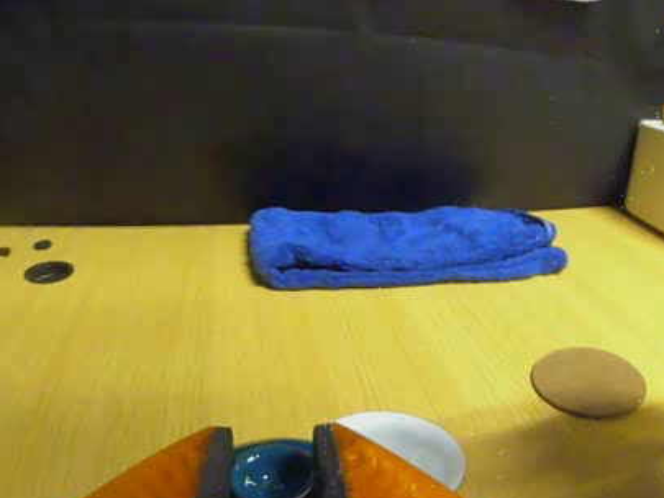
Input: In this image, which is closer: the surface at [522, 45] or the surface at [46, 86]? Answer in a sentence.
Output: The surface at [46, 86] is closer.
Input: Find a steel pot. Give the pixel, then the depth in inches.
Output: I don't see any steel pot in this image.
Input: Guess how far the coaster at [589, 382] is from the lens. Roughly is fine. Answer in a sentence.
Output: It's roughly 14 inches from the lens.
